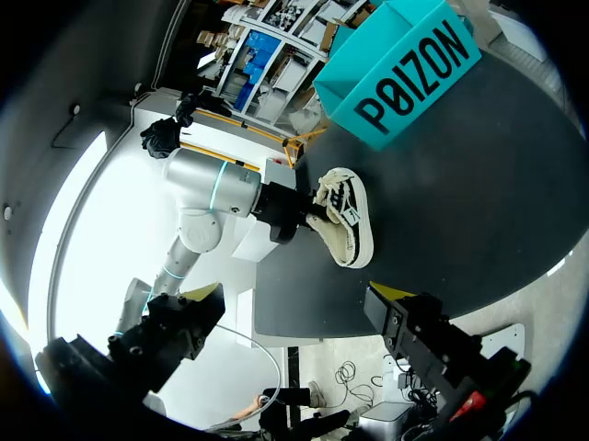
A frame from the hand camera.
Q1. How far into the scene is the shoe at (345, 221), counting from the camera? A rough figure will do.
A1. ~0.37m

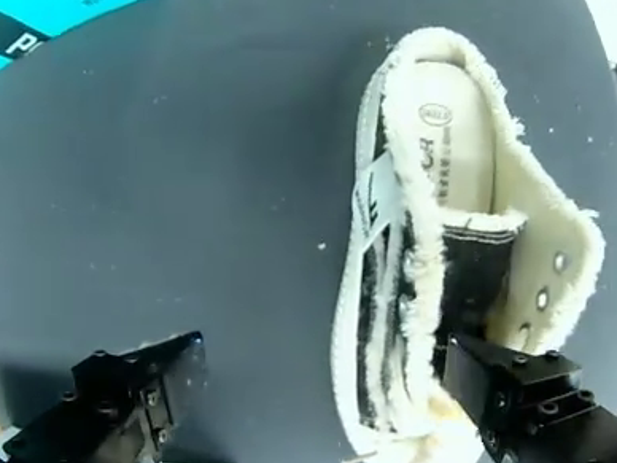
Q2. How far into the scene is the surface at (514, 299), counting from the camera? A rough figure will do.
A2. ~0.12m

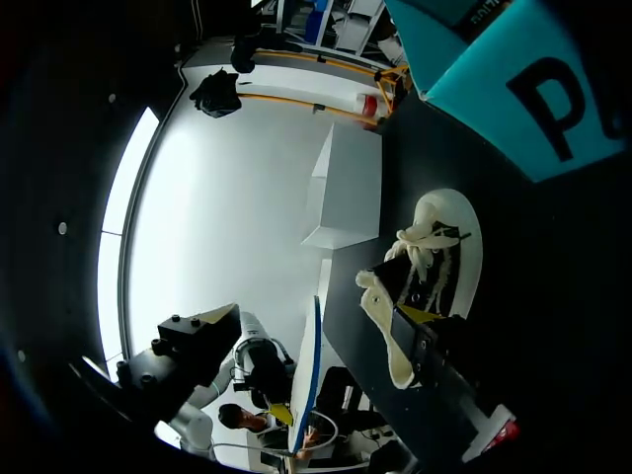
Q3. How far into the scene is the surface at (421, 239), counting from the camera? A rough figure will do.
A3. ~0.20m

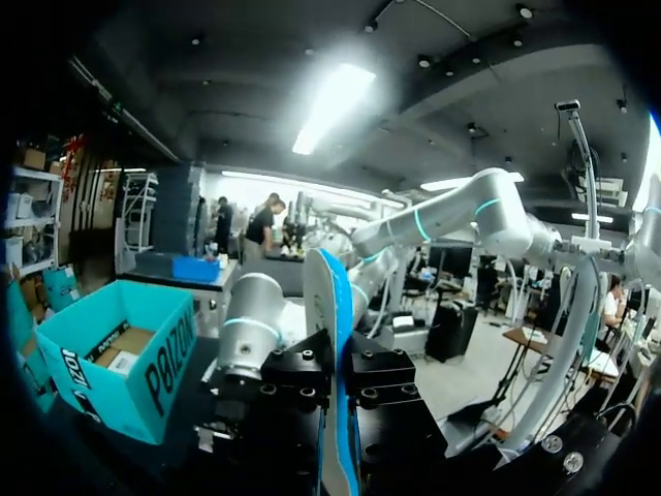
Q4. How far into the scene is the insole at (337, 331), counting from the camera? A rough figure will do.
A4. ~0.10m

